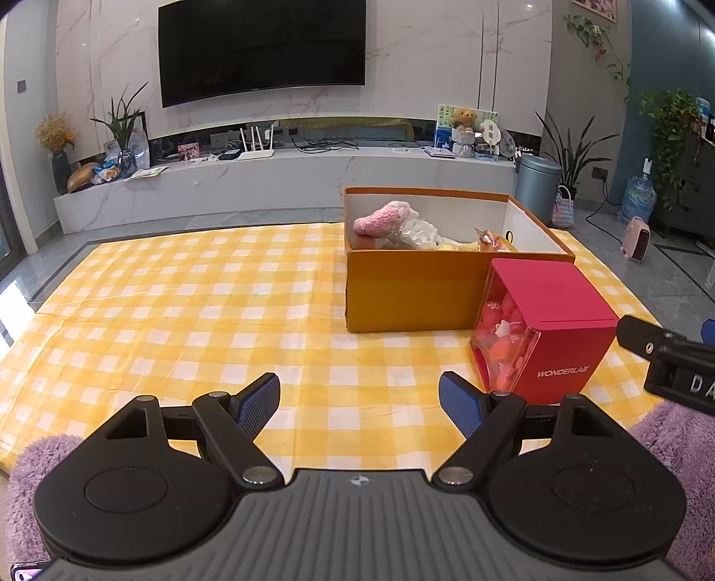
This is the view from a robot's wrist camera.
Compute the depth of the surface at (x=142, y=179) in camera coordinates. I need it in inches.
63.9 in

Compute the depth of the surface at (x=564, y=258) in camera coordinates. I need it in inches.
13.6 in

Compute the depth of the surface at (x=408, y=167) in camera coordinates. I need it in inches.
65.6 in

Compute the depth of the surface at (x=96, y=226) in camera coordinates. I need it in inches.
69.6 in

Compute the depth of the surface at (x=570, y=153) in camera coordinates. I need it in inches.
64.4 in

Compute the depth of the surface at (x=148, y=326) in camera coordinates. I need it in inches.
15.6 in

